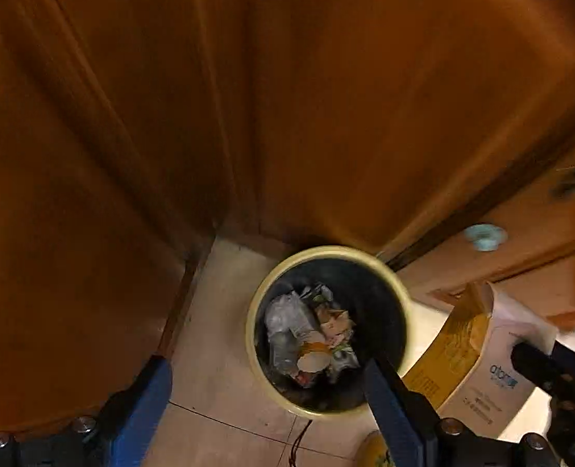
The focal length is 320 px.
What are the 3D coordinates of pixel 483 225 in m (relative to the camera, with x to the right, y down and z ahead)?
(0.196, -0.014, 0.279)

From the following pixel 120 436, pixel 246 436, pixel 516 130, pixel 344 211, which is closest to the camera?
pixel 120 436

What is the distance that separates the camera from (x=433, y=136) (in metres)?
0.233

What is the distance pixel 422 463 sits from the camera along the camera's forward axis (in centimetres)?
5.8

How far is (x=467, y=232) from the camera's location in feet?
0.995

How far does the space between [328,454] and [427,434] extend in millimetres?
639

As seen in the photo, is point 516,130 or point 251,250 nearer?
point 516,130

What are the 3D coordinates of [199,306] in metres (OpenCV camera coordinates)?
(-0.180, 0.149, 0.630)

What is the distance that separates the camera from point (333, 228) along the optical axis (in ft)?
1.557

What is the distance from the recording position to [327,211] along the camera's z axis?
0.429 meters

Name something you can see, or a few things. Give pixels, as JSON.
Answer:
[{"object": "bin", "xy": [266, 384]}]

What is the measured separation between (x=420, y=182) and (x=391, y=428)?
0.259 metres

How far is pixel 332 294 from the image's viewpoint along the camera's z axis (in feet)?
1.928

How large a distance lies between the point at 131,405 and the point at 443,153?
0.272 meters

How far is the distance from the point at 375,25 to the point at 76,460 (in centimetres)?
23.9

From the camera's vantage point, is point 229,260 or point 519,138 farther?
point 229,260

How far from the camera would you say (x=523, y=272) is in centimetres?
36.3

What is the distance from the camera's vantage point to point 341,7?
0.518 feet
